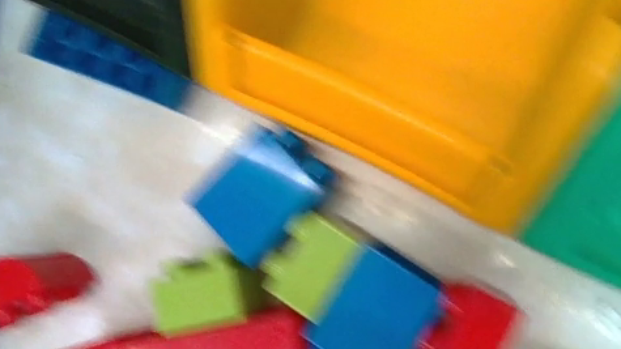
1. Which half of the picture (right or left) would you mask so that the part of the orange bin at pixel (x=441, y=24) stays visible?
left
2. Suppose a fan blew on the orange bin at pixel (x=441, y=24) from the side that faces the centre of the picture. Which way would it get pushed, right or left?
right
